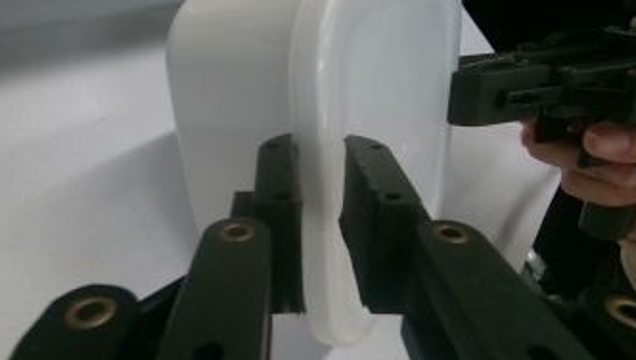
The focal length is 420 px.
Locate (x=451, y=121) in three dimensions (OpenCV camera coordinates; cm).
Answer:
(5.9, -2.6, 19.0)

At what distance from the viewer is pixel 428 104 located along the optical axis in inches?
7.15

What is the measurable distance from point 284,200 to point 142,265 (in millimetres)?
99

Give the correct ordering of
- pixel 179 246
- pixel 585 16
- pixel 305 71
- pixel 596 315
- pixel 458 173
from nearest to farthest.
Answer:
1. pixel 596 315
2. pixel 305 71
3. pixel 179 246
4. pixel 458 173
5. pixel 585 16

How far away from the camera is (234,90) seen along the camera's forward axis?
138 mm

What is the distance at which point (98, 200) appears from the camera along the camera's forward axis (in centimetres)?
15.6

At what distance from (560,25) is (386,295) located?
2.173ft

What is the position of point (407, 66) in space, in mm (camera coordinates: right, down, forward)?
(34, -44, 165)

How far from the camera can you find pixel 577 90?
0.176 meters

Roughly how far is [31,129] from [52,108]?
1.2 cm

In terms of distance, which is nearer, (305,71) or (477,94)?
(305,71)

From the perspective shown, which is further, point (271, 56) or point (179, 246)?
point (179, 246)

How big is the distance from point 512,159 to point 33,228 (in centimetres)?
40.7

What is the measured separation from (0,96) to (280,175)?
0.415 feet

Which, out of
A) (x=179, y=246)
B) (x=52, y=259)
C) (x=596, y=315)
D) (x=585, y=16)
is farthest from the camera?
(x=585, y=16)

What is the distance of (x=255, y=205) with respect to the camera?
0.267 feet

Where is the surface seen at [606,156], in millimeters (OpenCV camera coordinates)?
(124, -10, 185)

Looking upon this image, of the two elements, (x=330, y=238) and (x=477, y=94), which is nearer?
(x=330, y=238)

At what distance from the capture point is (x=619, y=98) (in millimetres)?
171

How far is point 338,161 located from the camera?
11.9 centimetres

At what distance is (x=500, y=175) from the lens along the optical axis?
0.390 meters

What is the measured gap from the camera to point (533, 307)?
0.059 m

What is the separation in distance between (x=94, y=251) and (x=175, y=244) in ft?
0.101
